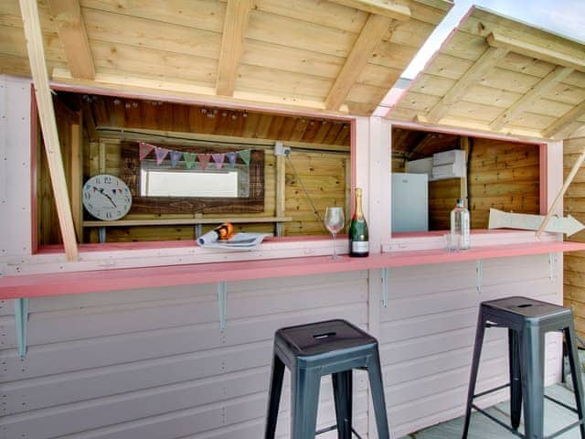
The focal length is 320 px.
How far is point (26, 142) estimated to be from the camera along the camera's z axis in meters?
1.12

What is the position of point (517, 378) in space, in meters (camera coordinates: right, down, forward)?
(1.24, 0.87, 1.73)

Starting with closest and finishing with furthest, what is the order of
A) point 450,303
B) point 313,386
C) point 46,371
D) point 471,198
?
point 313,386, point 46,371, point 450,303, point 471,198

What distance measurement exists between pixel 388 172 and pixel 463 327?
3.58ft

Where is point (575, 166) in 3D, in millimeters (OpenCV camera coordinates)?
(1625, -302, 1810)

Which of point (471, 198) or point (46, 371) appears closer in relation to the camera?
point (46, 371)

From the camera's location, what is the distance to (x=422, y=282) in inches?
70.6

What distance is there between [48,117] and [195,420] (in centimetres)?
128

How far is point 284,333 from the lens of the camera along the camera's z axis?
113 centimetres

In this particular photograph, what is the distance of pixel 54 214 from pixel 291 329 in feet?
6.52

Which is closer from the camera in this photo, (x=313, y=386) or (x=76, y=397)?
(x=313, y=386)

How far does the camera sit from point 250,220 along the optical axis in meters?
3.54

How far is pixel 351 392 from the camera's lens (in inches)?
48.9

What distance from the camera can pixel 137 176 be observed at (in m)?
3.35

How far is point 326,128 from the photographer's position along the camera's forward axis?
378cm

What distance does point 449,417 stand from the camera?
75.3 inches

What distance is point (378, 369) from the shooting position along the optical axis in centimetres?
105

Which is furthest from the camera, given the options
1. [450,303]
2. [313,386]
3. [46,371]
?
[450,303]

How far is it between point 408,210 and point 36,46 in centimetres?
297

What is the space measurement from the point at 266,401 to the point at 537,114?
2.19m

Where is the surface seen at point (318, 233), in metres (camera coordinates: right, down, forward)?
(0.33, 0.18, 4.00)

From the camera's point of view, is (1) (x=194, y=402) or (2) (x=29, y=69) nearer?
(2) (x=29, y=69)

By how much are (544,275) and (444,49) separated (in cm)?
179
